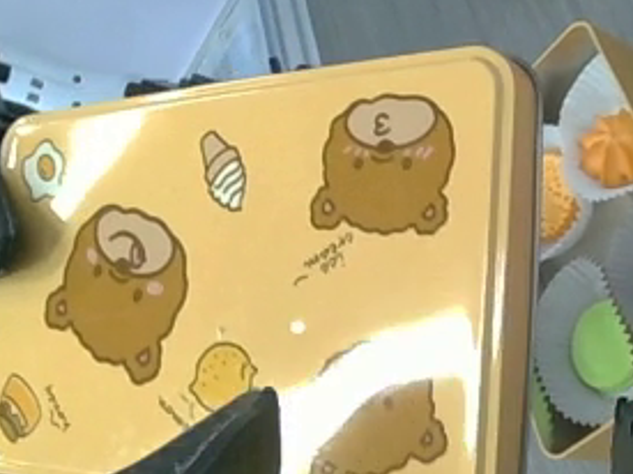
Give the depth of the spot at pixel column 328, row 465 relative to the camera. Approx. 21.0 centimeters.
Give the depth of the spot at pixel column 100, row 284 relative to the camera. Approx. 27.3 centimeters.
Give the depth of the spot at pixel column 74, row 383 relative to the camera. Approx. 27.4 centimeters.
Give the depth of the spot at pixel column 28, row 83 relative to the camera. Approx. 66.1 centimeters.
Give the depth of the spot at pixel column 132, row 203 relative to the camera. Approx. 26.9 centimeters.
